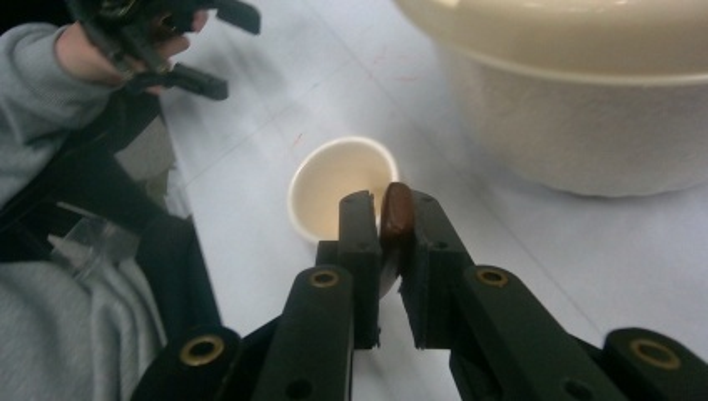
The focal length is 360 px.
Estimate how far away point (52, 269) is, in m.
0.37
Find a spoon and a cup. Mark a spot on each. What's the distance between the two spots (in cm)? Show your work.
Spoon: at (396, 211), depth ≈ 9.4 cm
Cup: at (339, 181), depth ≈ 22.6 cm
Gap across the image ≈ 2.4 cm
Depth gap = 22.6 - 9.4 = 13.2 cm
Total distance = sqrt(gap across the image^2 + depth gap^2) = sqrt(2.4^2 + 13.2^2) = 13.4 cm
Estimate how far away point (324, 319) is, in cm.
6.0
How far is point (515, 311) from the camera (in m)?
0.06
